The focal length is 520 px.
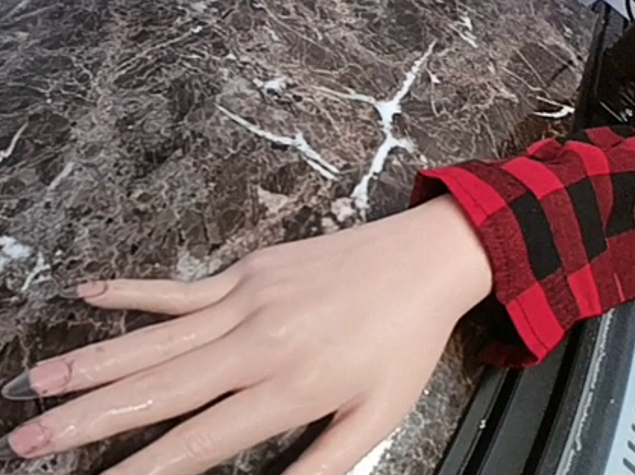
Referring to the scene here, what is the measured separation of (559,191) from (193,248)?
0.171 m

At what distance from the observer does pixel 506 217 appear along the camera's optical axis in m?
0.214

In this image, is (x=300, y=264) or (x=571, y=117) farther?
(x=571, y=117)

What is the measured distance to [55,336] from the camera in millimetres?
177

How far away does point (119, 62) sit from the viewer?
257 mm

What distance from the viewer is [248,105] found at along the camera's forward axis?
0.873 feet

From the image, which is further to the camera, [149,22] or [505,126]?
[505,126]

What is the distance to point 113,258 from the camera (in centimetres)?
20.0

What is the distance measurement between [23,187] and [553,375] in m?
0.268

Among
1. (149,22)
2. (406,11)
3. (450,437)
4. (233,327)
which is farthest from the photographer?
(406,11)

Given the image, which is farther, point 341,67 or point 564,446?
point 341,67

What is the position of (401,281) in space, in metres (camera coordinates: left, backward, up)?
(-0.032, -0.197, -0.016)

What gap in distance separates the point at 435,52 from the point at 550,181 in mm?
158

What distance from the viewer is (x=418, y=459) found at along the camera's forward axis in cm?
19.7

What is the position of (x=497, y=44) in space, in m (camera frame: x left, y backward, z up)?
(-0.147, -0.390, 0.157)

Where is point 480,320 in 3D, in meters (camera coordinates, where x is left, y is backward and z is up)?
(-0.079, -0.242, -0.039)

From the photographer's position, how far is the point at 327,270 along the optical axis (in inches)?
7.59

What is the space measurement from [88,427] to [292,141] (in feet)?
0.562

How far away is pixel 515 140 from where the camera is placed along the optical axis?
0.327 meters

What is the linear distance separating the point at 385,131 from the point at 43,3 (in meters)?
0.220

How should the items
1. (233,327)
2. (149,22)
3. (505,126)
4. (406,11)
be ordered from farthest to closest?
(406,11), (505,126), (149,22), (233,327)

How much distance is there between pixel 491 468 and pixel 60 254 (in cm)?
20.5

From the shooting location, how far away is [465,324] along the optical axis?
0.238 metres
